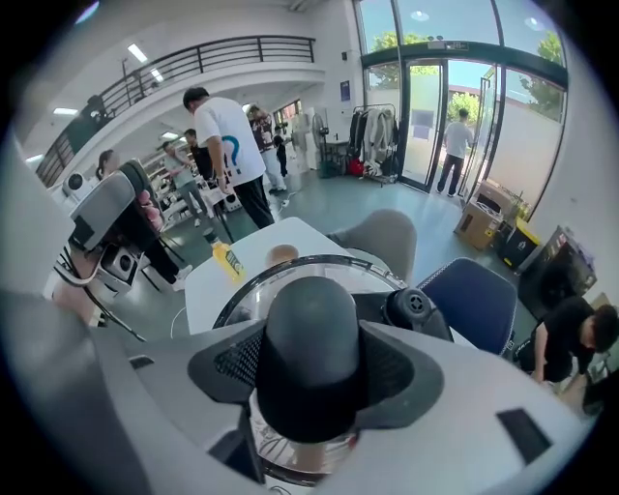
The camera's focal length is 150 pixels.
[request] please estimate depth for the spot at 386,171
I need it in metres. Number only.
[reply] 3.04
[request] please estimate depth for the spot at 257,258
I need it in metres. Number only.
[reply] 0.65
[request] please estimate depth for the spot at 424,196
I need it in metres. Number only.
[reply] 2.59
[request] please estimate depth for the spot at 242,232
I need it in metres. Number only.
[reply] 2.36
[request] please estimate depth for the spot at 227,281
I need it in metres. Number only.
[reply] 0.57
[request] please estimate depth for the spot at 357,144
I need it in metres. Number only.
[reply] 3.07
